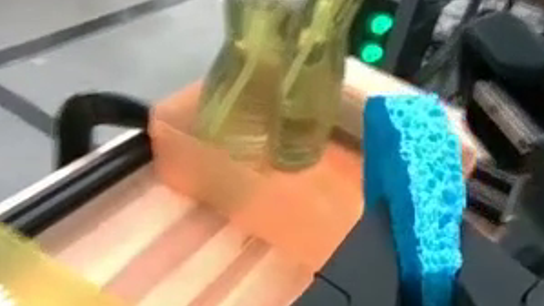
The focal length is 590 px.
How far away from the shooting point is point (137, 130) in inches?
21.85

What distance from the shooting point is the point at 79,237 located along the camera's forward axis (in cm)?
47.0

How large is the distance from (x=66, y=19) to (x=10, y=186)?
0.992m

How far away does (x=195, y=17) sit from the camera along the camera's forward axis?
2704 millimetres

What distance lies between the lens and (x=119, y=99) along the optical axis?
0.545 m

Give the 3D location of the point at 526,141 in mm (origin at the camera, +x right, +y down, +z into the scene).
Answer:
(91, -4, 199)

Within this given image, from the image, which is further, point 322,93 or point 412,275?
point 322,93

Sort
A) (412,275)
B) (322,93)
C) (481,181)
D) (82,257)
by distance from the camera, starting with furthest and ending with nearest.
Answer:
1. (481,181)
2. (322,93)
3. (82,257)
4. (412,275)

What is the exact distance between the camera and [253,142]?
1.599 ft

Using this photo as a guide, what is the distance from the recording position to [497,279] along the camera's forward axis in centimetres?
7.2

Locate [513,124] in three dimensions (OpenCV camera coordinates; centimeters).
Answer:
(8.9, -1.0, 20.5)

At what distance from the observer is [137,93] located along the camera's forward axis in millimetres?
2144

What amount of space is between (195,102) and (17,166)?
138.6cm

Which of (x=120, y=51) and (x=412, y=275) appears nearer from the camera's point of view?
(x=412, y=275)

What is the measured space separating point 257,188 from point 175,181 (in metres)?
0.086

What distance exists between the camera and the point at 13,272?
1.255ft

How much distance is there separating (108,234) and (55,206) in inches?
1.70
